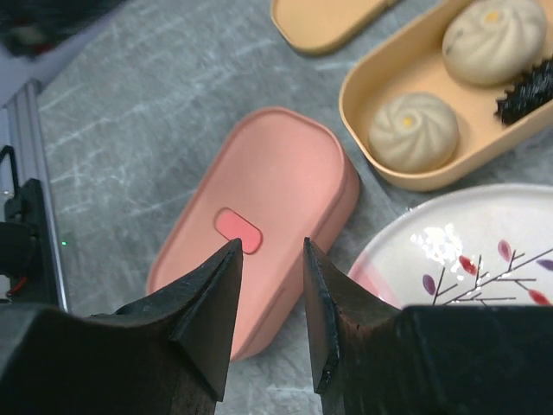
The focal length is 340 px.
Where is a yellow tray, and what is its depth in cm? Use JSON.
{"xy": [406, 65], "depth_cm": 25.5}
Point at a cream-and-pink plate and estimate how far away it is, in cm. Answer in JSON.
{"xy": [473, 246], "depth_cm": 21.5}
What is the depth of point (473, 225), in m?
0.217
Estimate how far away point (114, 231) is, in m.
0.378
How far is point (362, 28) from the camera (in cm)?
29.7
